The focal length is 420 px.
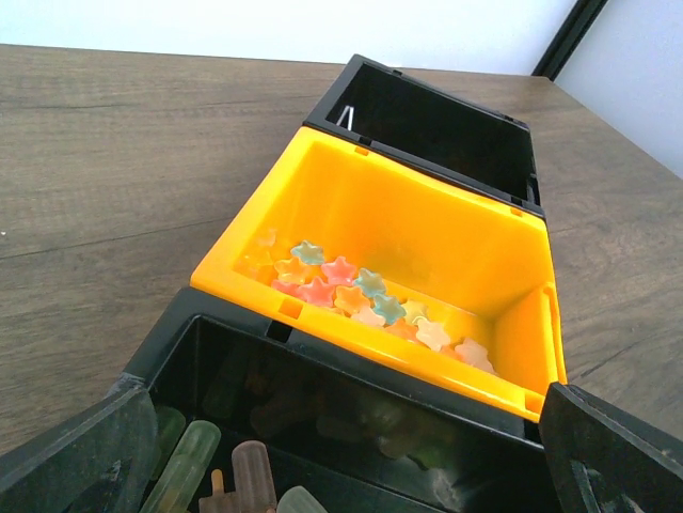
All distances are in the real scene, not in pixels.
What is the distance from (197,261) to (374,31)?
0.41 metres

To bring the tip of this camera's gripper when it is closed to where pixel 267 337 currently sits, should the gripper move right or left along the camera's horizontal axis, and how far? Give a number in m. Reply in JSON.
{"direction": "left", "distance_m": 0.025}

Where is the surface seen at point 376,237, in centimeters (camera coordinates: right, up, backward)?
(1.8, 1.3, -25.1)

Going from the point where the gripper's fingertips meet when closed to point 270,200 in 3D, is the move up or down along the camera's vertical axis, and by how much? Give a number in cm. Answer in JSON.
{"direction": "up", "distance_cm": 6.0}

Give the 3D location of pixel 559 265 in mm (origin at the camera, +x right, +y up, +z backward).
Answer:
(176, -4, -341)

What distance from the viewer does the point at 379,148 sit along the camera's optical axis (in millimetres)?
229

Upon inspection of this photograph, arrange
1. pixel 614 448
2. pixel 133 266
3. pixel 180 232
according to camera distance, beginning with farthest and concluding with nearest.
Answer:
pixel 180 232, pixel 133 266, pixel 614 448

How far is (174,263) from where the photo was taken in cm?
23.6

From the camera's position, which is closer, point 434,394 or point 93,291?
point 434,394

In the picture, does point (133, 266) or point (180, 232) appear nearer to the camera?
point (133, 266)

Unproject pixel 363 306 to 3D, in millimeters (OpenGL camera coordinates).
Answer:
(10, -26, -241)

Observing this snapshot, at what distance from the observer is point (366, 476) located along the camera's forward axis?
181 mm

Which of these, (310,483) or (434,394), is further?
(310,483)

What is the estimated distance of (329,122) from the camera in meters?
0.23

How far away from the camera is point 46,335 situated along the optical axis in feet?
0.62

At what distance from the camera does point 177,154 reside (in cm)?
29.8

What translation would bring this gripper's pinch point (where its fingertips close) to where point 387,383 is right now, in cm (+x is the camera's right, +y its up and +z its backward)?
(1.3, -0.4, -3.8)

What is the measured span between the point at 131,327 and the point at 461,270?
0.18 meters

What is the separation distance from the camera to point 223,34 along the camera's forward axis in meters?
0.44

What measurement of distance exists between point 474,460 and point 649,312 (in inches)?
10.74

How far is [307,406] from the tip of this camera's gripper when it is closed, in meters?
0.06

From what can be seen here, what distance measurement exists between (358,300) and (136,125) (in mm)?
214

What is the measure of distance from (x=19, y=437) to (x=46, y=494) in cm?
13.2

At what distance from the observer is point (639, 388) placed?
274mm

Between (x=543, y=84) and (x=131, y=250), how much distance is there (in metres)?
0.66

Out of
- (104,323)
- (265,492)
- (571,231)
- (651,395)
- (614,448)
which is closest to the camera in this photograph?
(614,448)

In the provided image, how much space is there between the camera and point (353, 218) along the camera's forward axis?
9.66 inches
